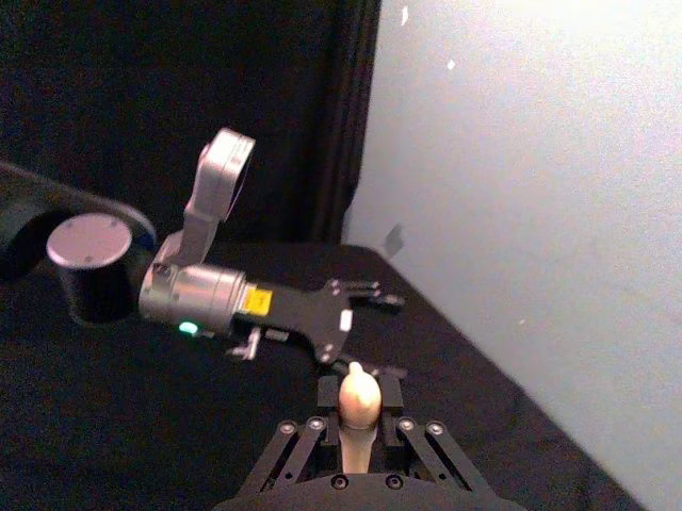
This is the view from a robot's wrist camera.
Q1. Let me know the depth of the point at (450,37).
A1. 65.9cm

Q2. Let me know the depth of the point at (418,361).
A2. 55.1cm

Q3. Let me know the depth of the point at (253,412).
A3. 42.9cm

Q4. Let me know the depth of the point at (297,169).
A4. 96.0cm

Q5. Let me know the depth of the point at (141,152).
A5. 81.6cm

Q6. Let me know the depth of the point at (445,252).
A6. 67.9cm

